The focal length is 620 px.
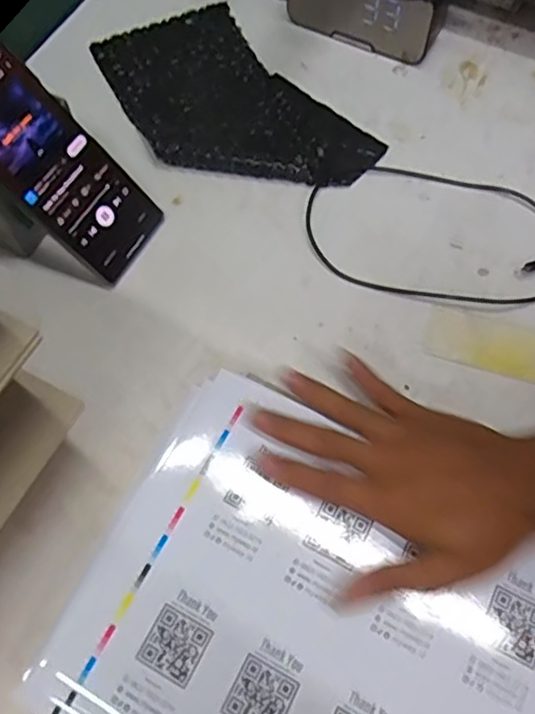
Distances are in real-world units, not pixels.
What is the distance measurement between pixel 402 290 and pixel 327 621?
23.3cm

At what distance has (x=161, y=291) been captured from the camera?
47.1 centimetres

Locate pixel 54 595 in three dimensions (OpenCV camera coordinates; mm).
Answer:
(-133, 148, 393)

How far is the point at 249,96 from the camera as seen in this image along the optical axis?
1.804 feet

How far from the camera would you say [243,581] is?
36.6 cm

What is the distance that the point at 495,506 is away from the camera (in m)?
0.350

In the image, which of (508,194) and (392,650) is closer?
(392,650)

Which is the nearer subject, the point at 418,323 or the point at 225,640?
the point at 225,640

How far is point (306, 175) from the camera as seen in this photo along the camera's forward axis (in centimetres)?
50.4

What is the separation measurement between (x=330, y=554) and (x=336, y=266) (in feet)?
0.700

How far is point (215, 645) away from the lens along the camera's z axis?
35.3 centimetres

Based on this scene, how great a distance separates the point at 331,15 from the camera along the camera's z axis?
1.860 ft

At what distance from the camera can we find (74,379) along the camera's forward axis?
1.447 feet

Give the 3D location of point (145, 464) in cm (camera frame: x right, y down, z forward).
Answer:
(-8.1, 7.1, 41.7)

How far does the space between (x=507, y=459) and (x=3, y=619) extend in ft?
1.047

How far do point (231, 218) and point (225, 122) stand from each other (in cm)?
9.2

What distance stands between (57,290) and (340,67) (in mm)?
325

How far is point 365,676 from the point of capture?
0.345m

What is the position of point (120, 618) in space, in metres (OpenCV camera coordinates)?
(-0.084, 0.149, 0.358)

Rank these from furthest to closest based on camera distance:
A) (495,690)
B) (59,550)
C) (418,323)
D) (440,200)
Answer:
(440,200) > (418,323) > (59,550) > (495,690)

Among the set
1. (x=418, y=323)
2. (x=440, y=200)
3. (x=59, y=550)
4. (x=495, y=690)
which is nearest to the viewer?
(x=495, y=690)

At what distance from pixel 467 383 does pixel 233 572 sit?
0.667 ft
